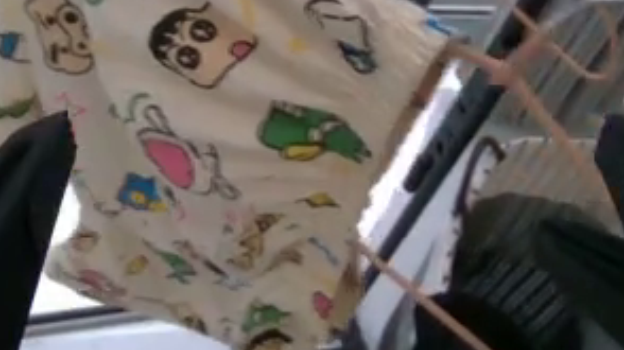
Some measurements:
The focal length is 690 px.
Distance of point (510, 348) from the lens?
1298 mm.
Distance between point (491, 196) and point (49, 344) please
It's about 800 mm.
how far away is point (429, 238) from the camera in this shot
That's 1106 mm.
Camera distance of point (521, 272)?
Roughly 1345 mm from the viewpoint.
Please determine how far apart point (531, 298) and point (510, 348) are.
Roughly 113 mm.
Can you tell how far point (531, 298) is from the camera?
The camera is 1349 mm from point (531, 298).
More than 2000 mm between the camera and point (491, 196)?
no
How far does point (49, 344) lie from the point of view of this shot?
Roughly 1196 mm.
